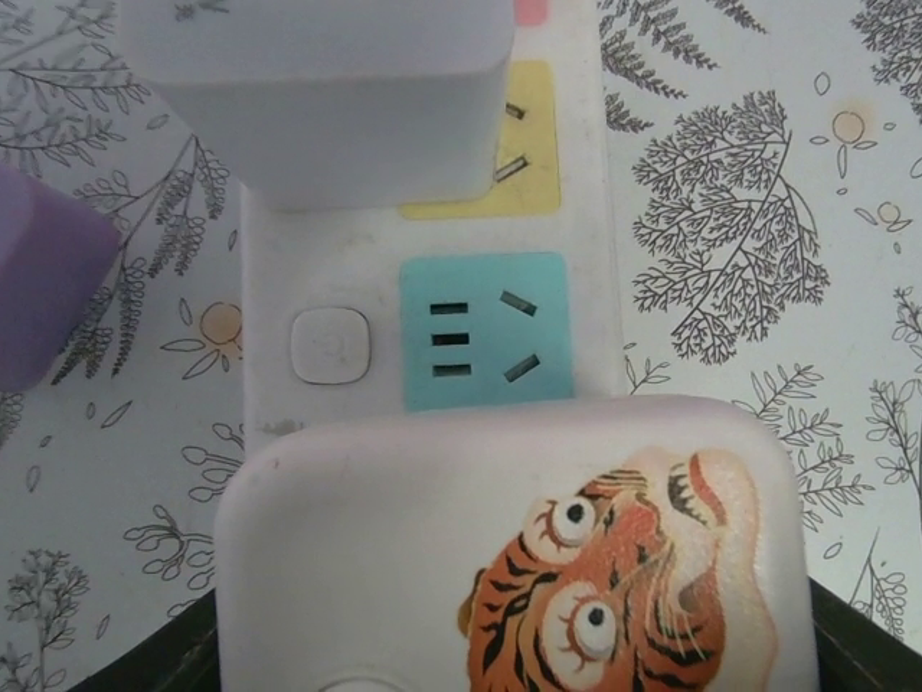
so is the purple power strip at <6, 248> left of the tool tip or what Yes
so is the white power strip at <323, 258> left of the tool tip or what Yes
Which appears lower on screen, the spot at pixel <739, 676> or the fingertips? The spot at pixel <739, 676>
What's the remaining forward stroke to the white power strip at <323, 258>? 4.9 cm
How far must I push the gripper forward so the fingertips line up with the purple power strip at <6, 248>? 4.6 cm
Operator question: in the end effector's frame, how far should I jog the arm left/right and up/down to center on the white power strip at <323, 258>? Left by 3.9 cm and up by 3.4 cm
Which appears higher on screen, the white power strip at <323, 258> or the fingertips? The white power strip at <323, 258>
